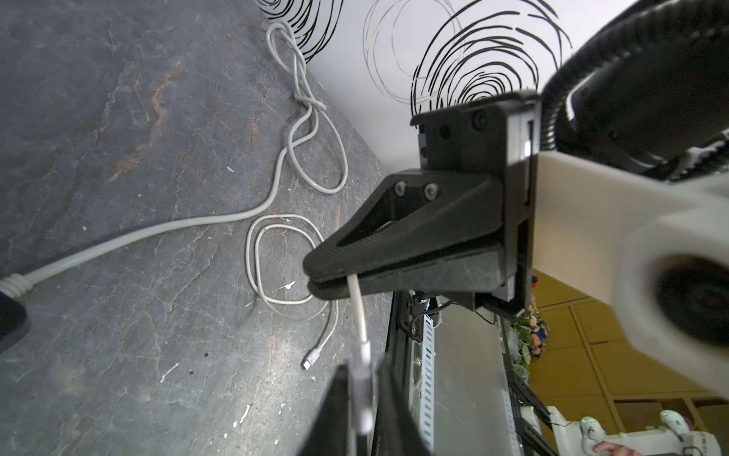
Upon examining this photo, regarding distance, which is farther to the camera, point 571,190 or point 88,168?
point 88,168

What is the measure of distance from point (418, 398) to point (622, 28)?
448mm

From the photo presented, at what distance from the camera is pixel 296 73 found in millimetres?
443

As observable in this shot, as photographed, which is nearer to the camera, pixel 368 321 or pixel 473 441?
pixel 368 321

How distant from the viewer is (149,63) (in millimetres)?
283

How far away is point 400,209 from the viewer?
5.28 inches

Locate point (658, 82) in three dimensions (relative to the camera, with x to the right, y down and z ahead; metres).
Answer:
(0.130, -0.061, 0.112)

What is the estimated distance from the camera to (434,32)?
505 millimetres

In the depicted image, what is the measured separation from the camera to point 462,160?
11.6 centimetres

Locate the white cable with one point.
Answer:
(356, 308)

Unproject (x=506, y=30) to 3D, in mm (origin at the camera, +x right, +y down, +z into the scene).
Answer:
(272, -354, 482)

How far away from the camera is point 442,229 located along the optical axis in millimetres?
99

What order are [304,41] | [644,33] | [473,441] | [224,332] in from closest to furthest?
[644,33], [224,332], [473,441], [304,41]

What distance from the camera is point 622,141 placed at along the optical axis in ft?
0.418

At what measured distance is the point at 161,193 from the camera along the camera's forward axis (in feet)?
0.805

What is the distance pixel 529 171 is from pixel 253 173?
1.028ft

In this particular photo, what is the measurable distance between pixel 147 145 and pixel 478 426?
684mm

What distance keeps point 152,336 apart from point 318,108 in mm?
399
